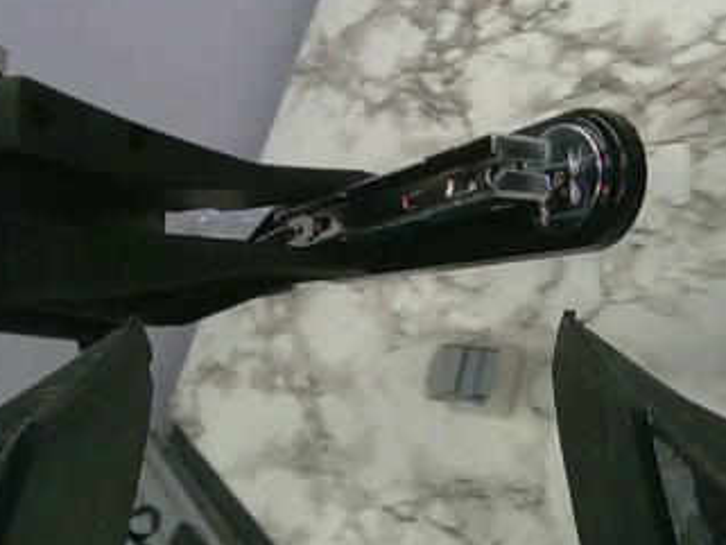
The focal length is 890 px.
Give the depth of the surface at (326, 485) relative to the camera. 541 mm.
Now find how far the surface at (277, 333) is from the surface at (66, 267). 449 mm.
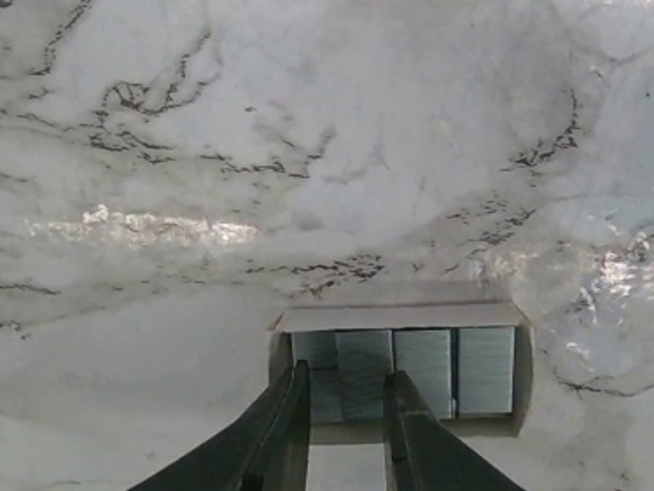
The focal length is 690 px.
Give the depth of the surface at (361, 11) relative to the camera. 141 mm.
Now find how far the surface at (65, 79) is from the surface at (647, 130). 124 mm.
